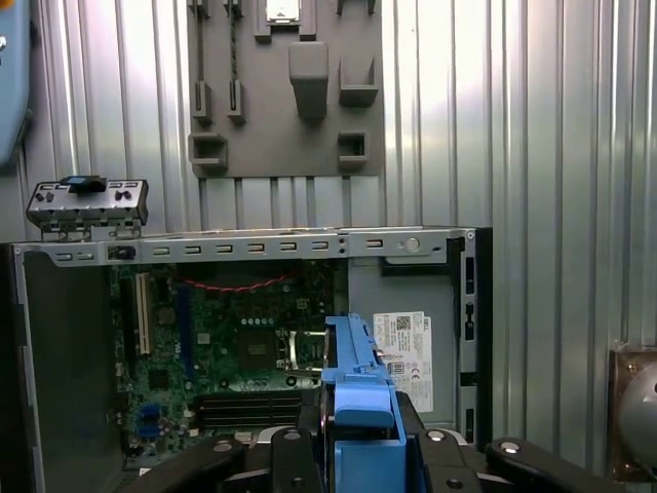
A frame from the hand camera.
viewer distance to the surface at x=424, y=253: 282 millimeters
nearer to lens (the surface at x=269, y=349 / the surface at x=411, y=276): the surface at x=411, y=276
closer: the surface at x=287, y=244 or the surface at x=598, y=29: the surface at x=287, y=244
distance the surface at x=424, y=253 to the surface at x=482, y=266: 43 millimeters
